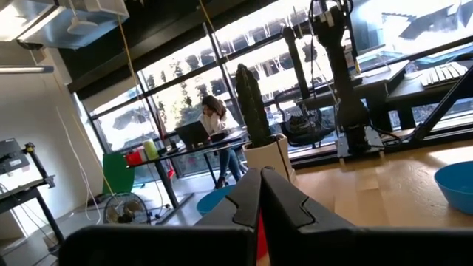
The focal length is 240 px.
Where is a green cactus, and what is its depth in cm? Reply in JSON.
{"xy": [252, 106], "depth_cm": 67.8}
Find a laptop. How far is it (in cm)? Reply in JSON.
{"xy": [193, 134], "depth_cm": 255.5}
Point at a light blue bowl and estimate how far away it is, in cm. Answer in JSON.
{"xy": [454, 176], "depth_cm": 43.0}
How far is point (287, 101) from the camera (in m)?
3.271
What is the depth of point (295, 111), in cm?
315.9
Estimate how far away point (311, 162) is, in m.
0.777
